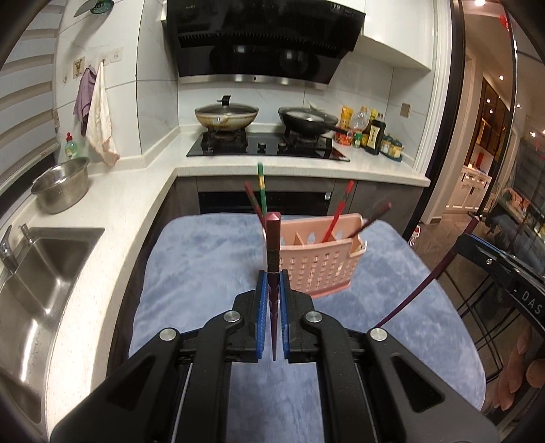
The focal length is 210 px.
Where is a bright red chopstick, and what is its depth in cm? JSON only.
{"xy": [349, 188], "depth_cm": 35.2}
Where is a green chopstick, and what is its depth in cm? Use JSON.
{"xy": [260, 169], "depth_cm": 31.2}
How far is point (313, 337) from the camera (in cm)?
6.5
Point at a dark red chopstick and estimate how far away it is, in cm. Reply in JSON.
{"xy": [254, 205], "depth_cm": 31.2}
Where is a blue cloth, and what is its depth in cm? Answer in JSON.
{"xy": [203, 260], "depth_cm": 45.0}
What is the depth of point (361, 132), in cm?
119.4
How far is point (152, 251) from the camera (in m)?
0.476
